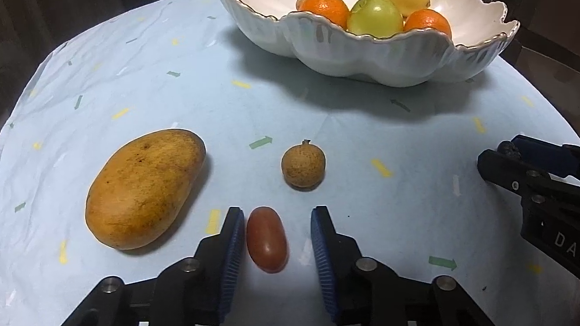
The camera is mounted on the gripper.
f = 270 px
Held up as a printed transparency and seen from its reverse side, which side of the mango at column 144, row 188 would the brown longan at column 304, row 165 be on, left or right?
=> left
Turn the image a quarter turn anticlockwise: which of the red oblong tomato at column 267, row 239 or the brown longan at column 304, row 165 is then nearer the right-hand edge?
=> the red oblong tomato
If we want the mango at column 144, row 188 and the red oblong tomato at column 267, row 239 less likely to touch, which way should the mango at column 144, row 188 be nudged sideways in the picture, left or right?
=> left
